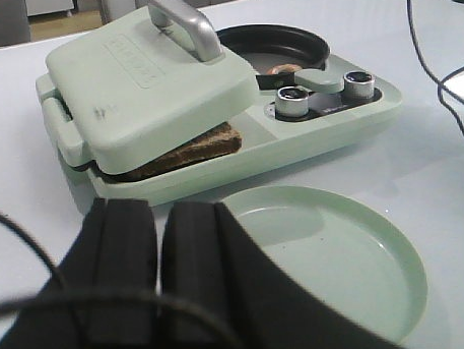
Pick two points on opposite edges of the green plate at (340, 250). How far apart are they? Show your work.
Physical span: about 16.5 cm
Edge pixels: (257, 187), (422, 311)
Apparent span = sqrt((422 - 257)^2 + (311 - 187)^2) = 206 px
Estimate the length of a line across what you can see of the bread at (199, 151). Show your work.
Physical span: about 10.0 cm
Edge pixels: (139, 180), (237, 133)
Apparent span = sqrt((237 - 139)^2 + (180 - 133)^2) = 109 px
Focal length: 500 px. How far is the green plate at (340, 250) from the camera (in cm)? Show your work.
Depth = focal length * physical span / apparent span = 500 * 16.5 / 206 = 40.0 cm
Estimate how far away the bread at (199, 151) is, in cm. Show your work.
Depth = focal length * physical span / apparent span = 500 * 10.0 / 109 = 45.9 cm
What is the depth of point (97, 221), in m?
0.101
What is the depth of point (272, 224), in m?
0.454
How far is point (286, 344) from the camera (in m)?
0.066
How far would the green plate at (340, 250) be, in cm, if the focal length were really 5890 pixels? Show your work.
Depth = focal length * physical span / apparent span = 5890 * 16.5 / 206 = 471.8 cm
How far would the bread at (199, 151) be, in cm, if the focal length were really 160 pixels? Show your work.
Depth = focal length * physical span / apparent span = 160 * 10.0 / 109 = 14.7 cm
